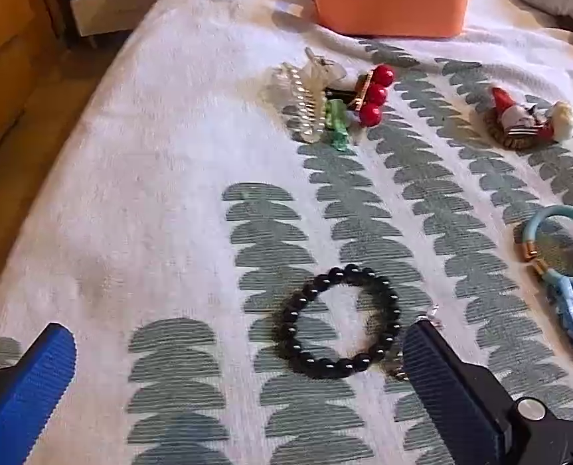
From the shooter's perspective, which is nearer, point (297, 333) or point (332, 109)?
point (297, 333)

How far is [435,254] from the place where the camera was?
0.247 meters

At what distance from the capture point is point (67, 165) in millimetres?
314

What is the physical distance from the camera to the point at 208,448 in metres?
0.164

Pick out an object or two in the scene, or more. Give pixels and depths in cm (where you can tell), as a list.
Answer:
- white bead [564, 122]: 28.0 cm
- black bead bracelet [338, 331]
- green-patterned bedspread [163, 189]: 27.2 cm

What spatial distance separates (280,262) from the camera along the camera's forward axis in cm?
23.8

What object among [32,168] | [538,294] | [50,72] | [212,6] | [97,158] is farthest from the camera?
[50,72]

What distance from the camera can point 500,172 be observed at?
0.294 m

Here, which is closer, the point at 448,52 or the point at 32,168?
the point at 448,52

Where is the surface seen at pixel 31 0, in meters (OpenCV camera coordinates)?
(-0.900, -0.844, 1.097)

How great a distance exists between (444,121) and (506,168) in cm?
7.6

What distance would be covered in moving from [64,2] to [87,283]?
1.584m

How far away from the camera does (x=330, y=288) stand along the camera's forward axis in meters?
0.229

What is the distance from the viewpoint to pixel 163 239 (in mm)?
243

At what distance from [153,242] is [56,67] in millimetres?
1511

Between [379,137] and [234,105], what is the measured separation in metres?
0.126

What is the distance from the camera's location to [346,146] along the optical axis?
0.317 meters

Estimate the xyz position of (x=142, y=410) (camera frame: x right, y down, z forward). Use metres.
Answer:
(-0.065, 0.086, 0.172)
